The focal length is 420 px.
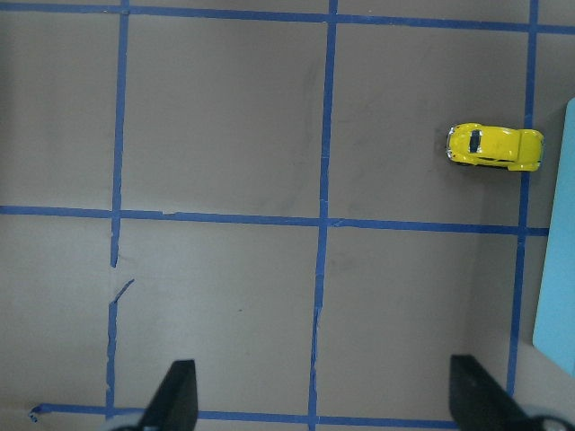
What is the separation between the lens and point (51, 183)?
19.46 inches

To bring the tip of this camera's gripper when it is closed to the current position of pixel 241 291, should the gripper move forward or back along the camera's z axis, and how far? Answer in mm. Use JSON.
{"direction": "forward", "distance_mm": 341}

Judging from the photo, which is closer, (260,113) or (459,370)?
(459,370)

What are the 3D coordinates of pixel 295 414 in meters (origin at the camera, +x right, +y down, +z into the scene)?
(0.003, 0.247, 0.507)

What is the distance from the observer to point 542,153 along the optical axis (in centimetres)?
47.3

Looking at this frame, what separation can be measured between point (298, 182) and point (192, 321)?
210 mm

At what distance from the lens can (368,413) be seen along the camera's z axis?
1.663 feet

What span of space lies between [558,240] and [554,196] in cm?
5.7

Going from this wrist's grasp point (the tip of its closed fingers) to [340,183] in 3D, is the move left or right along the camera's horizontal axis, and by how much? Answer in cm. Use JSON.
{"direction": "right", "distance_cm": 4.6}

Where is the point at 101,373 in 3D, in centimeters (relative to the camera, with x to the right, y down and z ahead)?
(-23.2, 19.6, 50.4)

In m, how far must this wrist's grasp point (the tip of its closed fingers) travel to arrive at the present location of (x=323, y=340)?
0.357

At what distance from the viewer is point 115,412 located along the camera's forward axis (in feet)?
1.660

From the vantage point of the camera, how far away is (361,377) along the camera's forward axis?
0.505 m

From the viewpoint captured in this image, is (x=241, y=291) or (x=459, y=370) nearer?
(x=459, y=370)

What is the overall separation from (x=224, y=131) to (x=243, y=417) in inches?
13.66

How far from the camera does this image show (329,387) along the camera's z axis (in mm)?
505

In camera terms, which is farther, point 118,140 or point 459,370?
point 118,140

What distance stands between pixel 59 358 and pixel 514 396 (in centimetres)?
55.7

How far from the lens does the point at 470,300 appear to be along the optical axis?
502mm

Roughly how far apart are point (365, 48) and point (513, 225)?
10.89 inches

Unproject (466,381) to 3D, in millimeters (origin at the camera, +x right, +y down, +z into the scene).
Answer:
(55, 54, 132)

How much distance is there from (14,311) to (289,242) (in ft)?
1.127

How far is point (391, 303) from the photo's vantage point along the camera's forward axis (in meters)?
0.501

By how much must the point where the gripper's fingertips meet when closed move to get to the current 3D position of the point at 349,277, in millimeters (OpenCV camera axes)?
(58, 17, 340)

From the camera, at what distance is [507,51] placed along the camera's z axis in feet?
1.606
